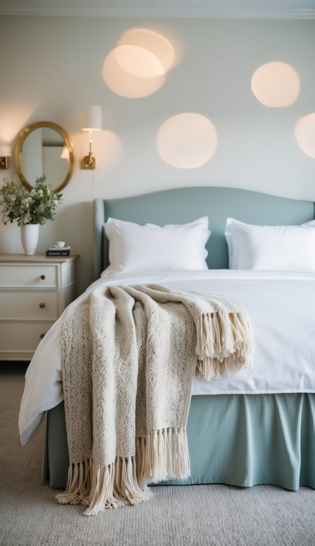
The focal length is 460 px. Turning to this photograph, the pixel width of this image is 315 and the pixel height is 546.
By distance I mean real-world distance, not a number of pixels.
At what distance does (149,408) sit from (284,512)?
1.96 ft

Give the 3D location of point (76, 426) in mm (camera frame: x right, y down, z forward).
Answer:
(-287, 548, 1654)

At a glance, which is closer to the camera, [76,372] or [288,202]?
[76,372]

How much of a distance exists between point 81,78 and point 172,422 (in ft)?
9.72

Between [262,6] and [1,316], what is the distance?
3056 mm

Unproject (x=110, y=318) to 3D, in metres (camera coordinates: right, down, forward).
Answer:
(-0.18, 0.17, 1.75)

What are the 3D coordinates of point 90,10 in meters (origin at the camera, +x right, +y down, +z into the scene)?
(-0.52, -2.04, 3.61)

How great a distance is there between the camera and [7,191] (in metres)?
3.48

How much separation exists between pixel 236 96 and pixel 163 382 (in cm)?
280

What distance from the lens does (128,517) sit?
159 cm

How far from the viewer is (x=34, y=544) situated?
145 cm

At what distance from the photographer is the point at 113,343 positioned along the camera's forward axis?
167 centimetres

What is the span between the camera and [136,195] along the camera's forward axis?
3760mm

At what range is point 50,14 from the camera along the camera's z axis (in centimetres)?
363

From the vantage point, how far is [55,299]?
3271 millimetres

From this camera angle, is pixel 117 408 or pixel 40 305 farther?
pixel 40 305

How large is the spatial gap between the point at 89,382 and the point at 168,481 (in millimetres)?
513

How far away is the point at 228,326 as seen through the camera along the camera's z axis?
167 centimetres

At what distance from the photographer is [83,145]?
3.72m

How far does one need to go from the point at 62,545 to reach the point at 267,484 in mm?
810

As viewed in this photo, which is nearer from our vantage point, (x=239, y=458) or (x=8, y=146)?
(x=239, y=458)
